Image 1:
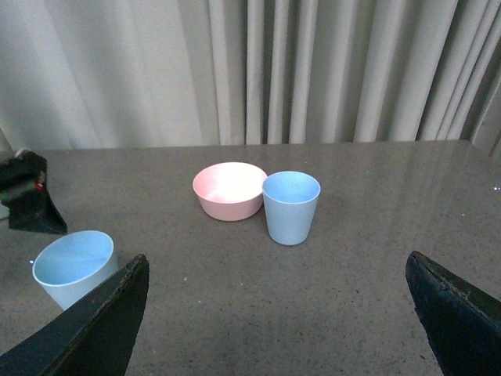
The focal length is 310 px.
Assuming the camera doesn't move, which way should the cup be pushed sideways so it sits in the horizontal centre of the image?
right
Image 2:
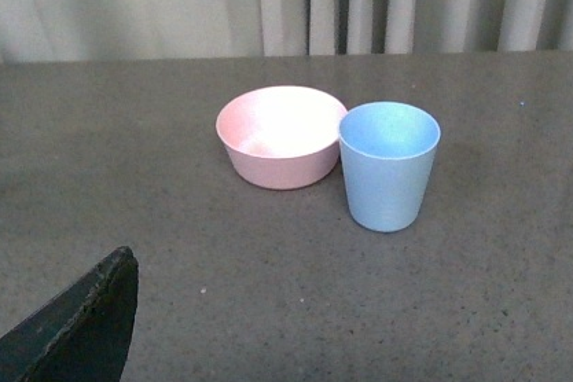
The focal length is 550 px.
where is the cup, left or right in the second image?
right
